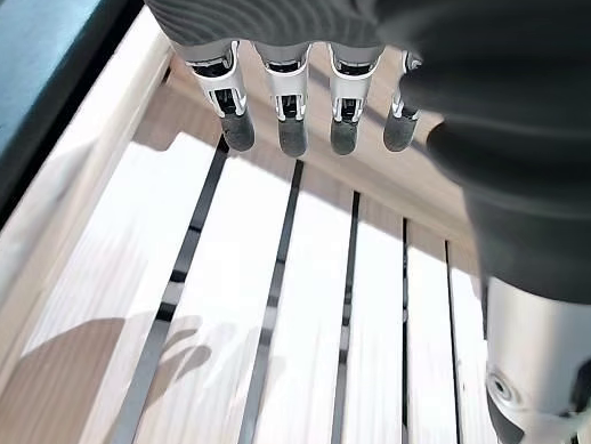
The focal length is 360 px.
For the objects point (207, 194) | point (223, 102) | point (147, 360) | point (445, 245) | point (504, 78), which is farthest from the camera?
point (445, 245)

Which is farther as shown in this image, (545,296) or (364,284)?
(364,284)

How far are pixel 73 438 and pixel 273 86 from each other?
0.232 metres

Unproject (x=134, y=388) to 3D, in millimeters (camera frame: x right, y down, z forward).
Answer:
(-106, 110, 244)

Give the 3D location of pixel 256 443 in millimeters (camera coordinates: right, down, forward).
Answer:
(-29, 167, 271)

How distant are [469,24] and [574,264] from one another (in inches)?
1.66

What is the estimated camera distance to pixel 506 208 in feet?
0.194

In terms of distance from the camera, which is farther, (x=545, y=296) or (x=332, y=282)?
(x=332, y=282)

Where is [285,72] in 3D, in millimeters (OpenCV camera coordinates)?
(-4, -57, 138)

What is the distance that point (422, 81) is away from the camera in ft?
0.198

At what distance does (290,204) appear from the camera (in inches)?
14.03

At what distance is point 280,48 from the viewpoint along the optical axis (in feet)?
0.371

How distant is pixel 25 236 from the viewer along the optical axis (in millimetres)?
168

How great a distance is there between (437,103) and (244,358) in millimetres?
270

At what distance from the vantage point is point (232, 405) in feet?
0.892

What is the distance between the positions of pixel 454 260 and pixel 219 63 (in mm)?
424

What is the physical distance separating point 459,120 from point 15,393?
0.265 metres

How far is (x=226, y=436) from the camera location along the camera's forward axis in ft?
0.862

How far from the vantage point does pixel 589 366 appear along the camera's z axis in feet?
0.210

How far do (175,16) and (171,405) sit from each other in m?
0.249

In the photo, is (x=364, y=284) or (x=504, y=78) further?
(x=364, y=284)

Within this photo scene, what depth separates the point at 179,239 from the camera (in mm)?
290

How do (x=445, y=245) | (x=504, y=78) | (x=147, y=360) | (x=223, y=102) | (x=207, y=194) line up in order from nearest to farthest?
(x=504, y=78) < (x=223, y=102) < (x=147, y=360) < (x=207, y=194) < (x=445, y=245)
